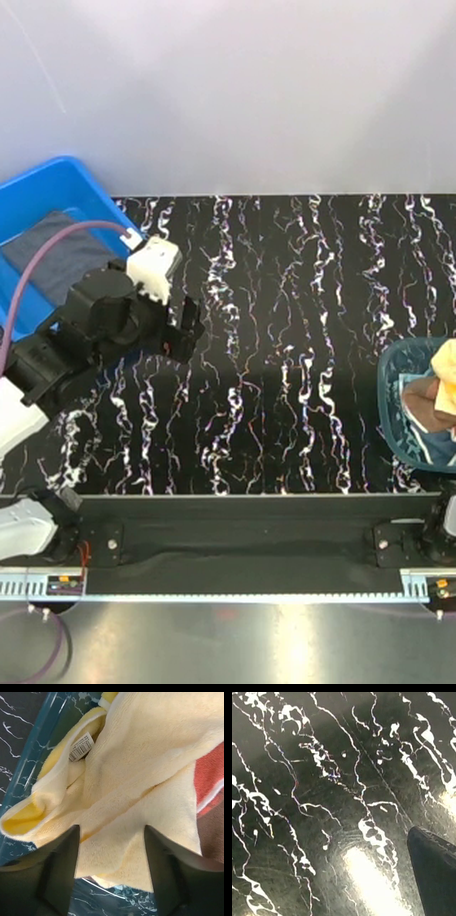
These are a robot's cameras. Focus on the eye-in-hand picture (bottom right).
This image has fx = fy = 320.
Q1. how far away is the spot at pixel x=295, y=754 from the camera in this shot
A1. Depth: 42.4 cm.

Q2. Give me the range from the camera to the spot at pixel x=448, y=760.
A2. About 44.4 cm.

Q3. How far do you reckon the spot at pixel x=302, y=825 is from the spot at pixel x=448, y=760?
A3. ~21.9 cm

